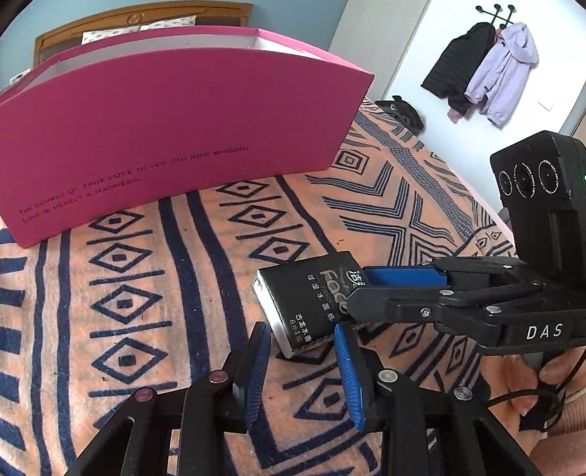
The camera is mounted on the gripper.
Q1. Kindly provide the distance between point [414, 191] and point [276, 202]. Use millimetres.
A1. 180 mm

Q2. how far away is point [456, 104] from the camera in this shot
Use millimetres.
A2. 1101 mm

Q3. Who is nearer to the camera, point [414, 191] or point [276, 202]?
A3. Point [276, 202]

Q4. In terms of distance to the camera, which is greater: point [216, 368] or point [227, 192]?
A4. Point [227, 192]

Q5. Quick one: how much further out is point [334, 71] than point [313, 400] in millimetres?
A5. 48 mm

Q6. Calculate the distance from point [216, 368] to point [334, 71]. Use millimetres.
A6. 202 mm

